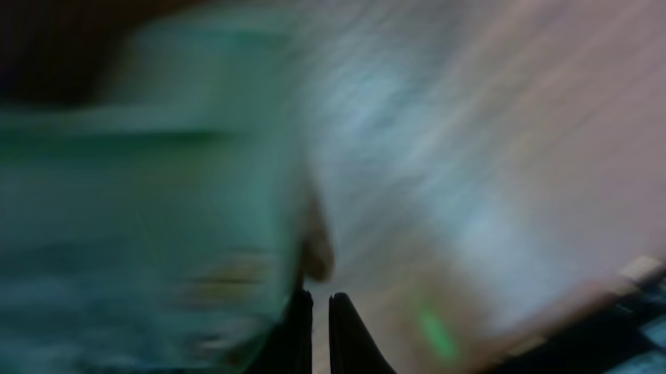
the point at x=450, y=220 camera distance = 9.8 cm.
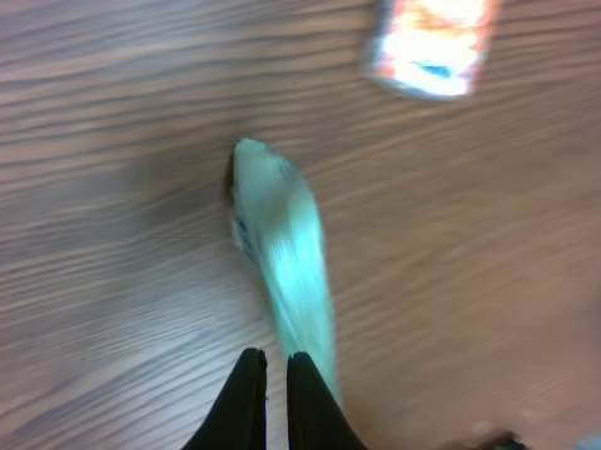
the point at x=154, y=256 camera distance = 22.4 cm.
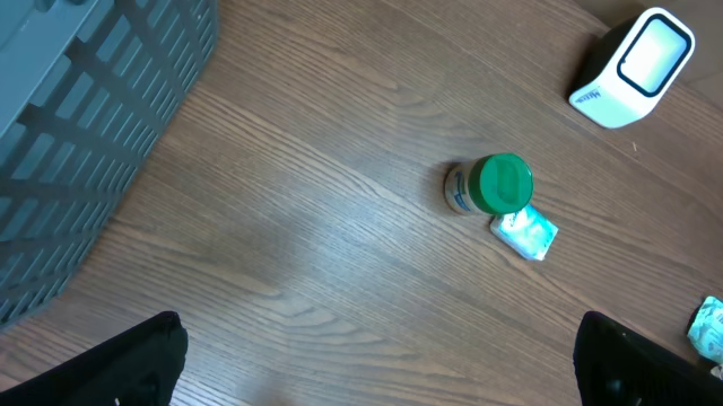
the point at x=604, y=343 camera distance = 7.4 cm.
